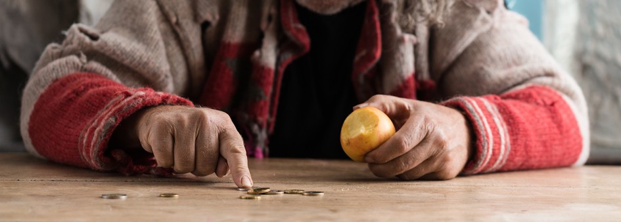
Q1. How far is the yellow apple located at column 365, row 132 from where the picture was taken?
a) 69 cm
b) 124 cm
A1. b) 124 cm

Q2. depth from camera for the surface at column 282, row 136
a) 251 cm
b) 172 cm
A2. b) 172 cm

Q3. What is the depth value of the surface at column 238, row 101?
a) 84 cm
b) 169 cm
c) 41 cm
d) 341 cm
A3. b) 169 cm

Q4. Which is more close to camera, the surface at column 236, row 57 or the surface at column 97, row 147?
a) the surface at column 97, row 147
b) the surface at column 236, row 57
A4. a) the surface at column 97, row 147

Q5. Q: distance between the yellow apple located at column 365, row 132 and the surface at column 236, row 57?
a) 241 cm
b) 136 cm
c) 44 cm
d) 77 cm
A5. c) 44 cm

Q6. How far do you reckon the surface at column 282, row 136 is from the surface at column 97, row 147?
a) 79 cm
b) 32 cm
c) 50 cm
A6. c) 50 cm

